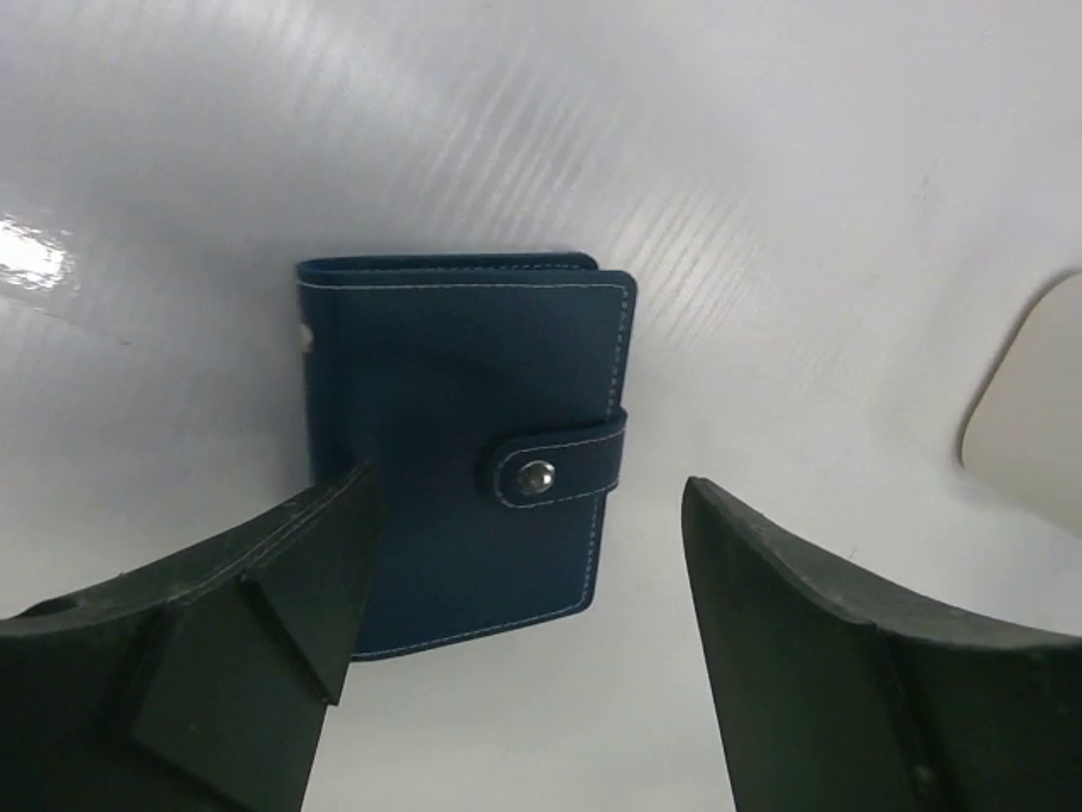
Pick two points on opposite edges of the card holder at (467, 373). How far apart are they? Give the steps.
Actual size ≈ 8.1 cm
Opposite edges: (311, 459), (620, 453)
Size in the image = √((620 - 311)² + (459 - 453)²) = 309 px
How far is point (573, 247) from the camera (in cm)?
17.4
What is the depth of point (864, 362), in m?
0.239
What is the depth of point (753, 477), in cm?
23.9
